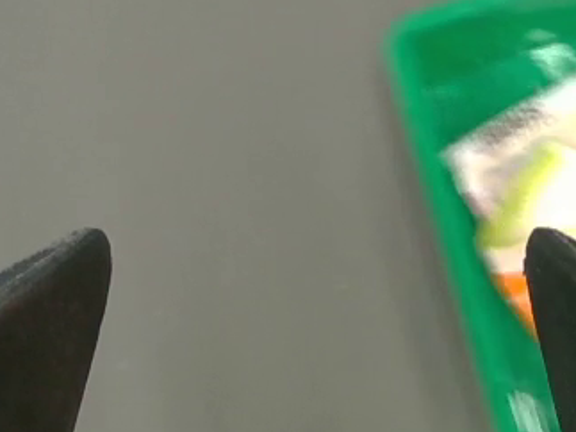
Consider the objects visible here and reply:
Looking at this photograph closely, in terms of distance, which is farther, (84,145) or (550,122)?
(84,145)

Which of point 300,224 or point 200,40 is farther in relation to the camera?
point 200,40

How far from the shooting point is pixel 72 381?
0.134 m

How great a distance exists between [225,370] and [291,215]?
0.093 metres

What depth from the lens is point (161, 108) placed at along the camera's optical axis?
451 millimetres

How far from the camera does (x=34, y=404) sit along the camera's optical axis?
117 millimetres

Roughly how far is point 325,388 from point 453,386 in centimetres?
6.7

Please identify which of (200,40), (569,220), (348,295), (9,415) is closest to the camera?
(9,415)

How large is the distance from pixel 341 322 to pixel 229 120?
143 millimetres

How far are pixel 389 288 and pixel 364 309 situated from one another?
0.018 meters

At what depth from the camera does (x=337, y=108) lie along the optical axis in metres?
0.415

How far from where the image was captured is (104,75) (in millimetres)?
471

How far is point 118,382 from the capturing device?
41.1cm

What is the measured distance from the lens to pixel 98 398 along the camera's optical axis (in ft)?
1.355

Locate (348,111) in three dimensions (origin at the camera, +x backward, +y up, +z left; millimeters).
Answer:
(-413, 62, -36)

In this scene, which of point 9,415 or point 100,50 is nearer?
point 9,415

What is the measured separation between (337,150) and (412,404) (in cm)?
14.6

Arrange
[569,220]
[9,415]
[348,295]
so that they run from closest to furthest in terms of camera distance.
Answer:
[9,415]
[569,220]
[348,295]

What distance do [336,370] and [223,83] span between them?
19.0 centimetres

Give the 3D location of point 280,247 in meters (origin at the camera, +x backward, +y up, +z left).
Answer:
(-0.404, -0.017, 0.004)

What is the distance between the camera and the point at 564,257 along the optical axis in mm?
127

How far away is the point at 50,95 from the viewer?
479mm

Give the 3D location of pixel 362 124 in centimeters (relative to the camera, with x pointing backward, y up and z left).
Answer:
(-40.8, 5.4, -4.4)
